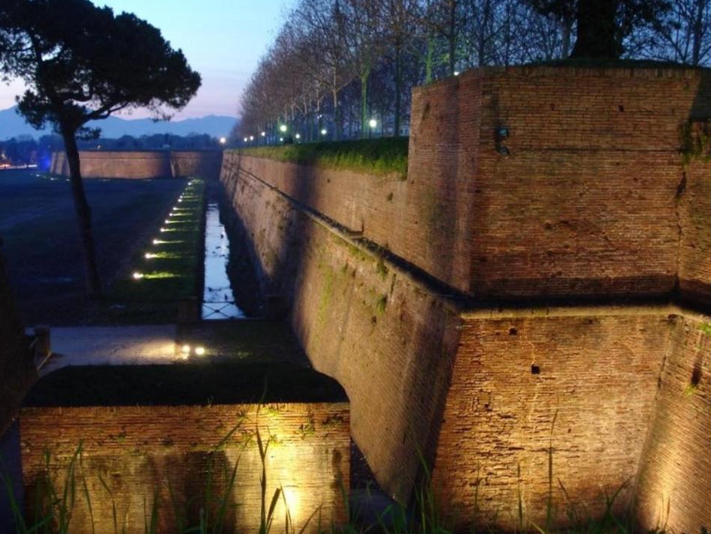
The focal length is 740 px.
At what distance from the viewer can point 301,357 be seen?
1442cm

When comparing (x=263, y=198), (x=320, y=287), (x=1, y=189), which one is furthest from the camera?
(x=1, y=189)

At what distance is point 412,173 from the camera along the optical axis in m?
10.2

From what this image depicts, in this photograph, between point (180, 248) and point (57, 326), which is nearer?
point (57, 326)

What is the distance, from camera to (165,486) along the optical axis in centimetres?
725

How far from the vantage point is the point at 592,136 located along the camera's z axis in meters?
7.77

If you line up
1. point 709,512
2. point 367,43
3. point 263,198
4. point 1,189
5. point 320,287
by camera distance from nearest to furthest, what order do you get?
point 709,512
point 320,287
point 367,43
point 263,198
point 1,189

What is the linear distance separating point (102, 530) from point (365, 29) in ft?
58.3

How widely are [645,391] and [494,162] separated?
9.67 ft

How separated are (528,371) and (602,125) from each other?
2.68 m

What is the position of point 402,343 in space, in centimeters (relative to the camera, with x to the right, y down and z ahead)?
(59, 96, 934)

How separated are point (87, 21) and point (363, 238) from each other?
9710mm

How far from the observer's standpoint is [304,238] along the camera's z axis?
58.4 ft

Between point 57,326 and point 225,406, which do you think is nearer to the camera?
point 225,406

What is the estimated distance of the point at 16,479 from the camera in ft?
29.7

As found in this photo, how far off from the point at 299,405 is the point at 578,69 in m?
4.44

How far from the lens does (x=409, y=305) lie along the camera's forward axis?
944cm

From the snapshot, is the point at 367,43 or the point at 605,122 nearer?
the point at 605,122

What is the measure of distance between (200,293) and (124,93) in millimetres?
5942

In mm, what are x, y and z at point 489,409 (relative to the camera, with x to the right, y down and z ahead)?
(1398, 1481, 7739)

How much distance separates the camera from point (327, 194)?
16.8 metres

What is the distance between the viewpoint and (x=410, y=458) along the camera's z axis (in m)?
8.34

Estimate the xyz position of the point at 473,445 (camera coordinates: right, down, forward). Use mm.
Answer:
(1227, 1860, 7747)
